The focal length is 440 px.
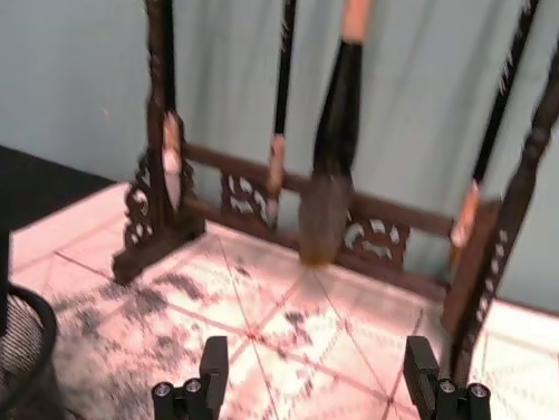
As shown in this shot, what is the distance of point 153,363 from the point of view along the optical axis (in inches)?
12.06

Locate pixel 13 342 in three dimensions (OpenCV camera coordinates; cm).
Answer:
(-12.8, 6.4, 21.5)

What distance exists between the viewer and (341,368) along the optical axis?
0.317 m

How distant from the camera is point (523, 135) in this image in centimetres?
31.6

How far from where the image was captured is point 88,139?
20.44 inches

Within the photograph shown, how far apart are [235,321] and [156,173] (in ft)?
0.439

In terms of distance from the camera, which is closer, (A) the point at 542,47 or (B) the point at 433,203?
(A) the point at 542,47

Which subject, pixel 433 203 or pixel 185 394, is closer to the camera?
pixel 185 394

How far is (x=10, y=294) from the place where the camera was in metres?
0.221

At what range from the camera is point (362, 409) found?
28.4cm

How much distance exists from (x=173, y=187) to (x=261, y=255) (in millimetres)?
114

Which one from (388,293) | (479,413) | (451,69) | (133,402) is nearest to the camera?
(479,413)

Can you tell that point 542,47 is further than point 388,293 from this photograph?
No

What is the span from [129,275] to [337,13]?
27.6cm

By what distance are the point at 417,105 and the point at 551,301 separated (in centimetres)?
19.3

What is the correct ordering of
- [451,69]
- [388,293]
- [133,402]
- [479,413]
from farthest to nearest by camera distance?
[388,293] > [451,69] > [133,402] > [479,413]

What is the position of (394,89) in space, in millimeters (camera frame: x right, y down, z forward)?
(93, -97, 350)

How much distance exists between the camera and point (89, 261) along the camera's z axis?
0.404 m

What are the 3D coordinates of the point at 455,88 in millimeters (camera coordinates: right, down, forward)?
(135, -93, 328)

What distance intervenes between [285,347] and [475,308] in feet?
0.465

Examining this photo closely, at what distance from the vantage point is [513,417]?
28.6 cm

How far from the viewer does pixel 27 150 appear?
22.87 inches

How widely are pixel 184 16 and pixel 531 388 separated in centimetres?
42.6
